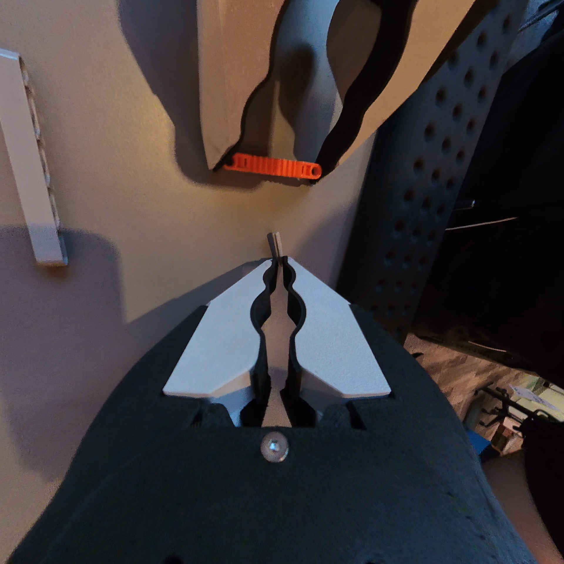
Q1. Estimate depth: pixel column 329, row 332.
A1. 8.3 centimetres

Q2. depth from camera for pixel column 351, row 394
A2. 6.4 centimetres

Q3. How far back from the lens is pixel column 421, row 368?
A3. 7.1 centimetres

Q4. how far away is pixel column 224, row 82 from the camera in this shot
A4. 7.9 centimetres

